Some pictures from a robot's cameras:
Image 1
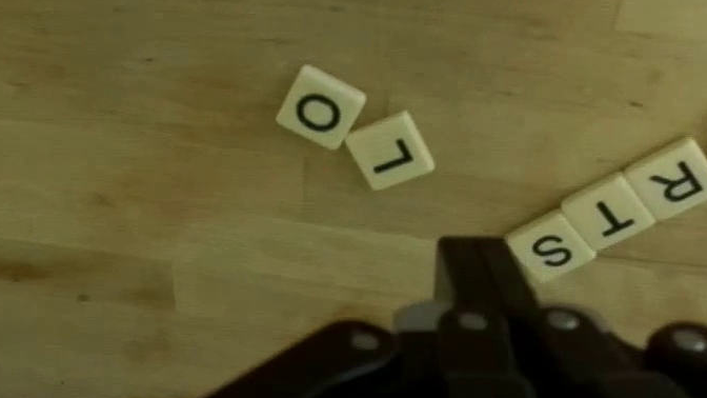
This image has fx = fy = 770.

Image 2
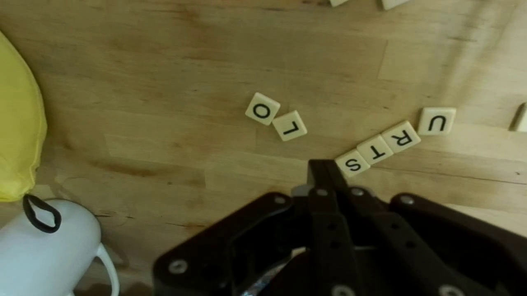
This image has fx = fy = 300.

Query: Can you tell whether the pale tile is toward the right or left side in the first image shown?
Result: Right
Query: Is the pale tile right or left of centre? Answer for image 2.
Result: Right
